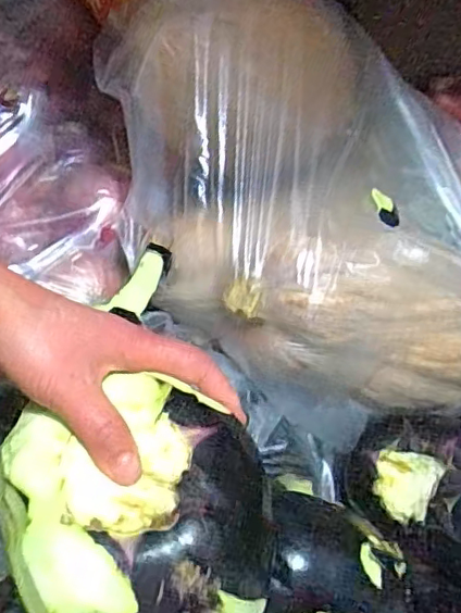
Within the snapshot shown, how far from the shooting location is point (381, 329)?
0.433m

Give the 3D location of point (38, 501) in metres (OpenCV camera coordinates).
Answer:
(-0.091, 0.092, 0.292)

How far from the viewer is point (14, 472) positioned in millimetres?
302

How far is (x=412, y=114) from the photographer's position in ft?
1.741

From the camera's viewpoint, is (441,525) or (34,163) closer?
(441,525)

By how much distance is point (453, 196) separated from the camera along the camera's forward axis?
0.534 meters

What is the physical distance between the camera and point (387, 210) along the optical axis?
49.6 centimetres

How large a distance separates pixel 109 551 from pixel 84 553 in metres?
0.012

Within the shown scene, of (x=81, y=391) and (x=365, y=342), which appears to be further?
(x=365, y=342)

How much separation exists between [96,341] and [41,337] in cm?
2.8

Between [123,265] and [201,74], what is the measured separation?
176mm

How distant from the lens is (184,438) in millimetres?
311

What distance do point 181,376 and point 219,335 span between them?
3.60 inches

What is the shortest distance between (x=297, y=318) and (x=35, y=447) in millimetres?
178

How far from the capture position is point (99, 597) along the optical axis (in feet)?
0.888

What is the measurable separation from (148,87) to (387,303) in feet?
0.786

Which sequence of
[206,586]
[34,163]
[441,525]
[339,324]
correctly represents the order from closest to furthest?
1. [206,586]
2. [339,324]
3. [441,525]
4. [34,163]

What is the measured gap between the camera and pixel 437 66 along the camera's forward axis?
2.859ft

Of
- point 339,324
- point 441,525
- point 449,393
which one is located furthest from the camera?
point 449,393

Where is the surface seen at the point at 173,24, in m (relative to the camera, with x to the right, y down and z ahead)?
(-0.043, -0.208, 0.462)

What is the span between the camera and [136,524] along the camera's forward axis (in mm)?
282

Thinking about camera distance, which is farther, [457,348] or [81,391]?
[457,348]

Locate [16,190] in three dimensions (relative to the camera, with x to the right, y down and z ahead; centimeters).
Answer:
(-20.0, -10.8, 57.8)
